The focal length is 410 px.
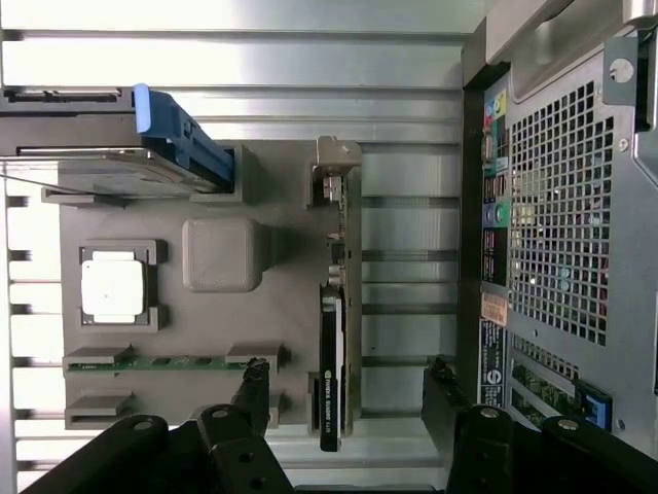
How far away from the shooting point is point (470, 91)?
0.279 metres

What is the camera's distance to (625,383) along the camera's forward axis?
0.492 feet

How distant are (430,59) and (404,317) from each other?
0.627 ft

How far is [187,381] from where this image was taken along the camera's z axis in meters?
0.291

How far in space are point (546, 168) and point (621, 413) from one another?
0.381 ft

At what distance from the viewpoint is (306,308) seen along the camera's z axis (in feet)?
0.972

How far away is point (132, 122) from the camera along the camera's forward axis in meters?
0.140

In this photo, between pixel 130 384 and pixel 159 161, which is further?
pixel 130 384

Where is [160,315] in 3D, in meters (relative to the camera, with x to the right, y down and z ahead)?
(-0.119, 0.045, 0.286)

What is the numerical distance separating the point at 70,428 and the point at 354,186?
0.256m

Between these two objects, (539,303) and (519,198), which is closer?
(539,303)

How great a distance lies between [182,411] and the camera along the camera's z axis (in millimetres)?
295

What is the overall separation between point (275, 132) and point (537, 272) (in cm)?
19.7

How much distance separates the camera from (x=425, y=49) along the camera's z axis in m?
0.294

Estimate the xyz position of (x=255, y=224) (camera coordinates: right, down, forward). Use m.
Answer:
(-0.028, -0.010, 0.157)

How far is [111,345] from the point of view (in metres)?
0.291

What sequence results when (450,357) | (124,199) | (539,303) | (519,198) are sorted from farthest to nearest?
(450,357), (124,199), (519,198), (539,303)

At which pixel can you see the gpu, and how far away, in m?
[331,329], 0.221 m
